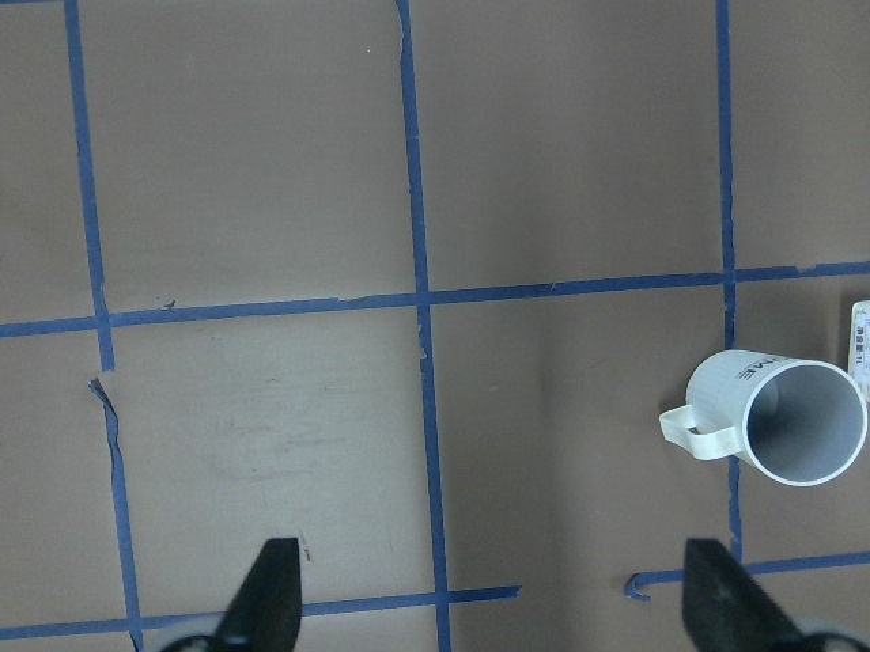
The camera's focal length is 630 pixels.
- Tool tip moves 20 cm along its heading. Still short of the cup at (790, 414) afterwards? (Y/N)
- Y
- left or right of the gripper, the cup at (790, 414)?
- right
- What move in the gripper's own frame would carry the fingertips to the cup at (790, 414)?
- 24.6 cm to the right, 4.1 cm down, 30.7 cm forward
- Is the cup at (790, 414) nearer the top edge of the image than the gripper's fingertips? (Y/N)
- Y
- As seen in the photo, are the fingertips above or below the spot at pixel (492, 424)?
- below
